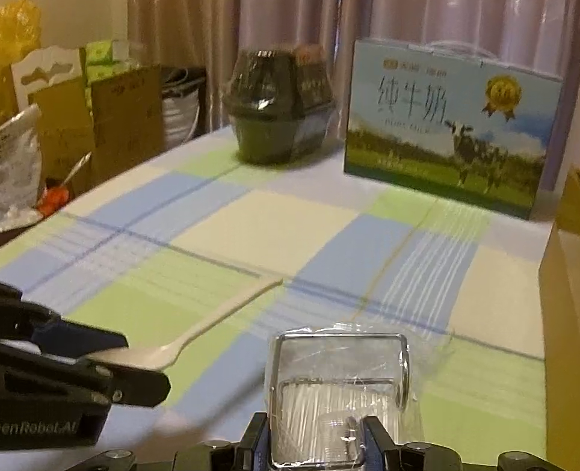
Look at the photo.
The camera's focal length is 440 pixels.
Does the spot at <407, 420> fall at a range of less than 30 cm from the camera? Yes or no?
Yes.

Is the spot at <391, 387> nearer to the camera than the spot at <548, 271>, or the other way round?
The spot at <391, 387>.

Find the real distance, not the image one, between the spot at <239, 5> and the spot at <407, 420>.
174.2 cm.

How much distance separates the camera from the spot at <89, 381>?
16.0 cm.

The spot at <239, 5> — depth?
157.9 cm.

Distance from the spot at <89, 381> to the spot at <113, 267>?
25.0 cm.

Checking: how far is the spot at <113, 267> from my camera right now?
39.4 cm.

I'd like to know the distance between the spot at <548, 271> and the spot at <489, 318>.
8.9 cm.

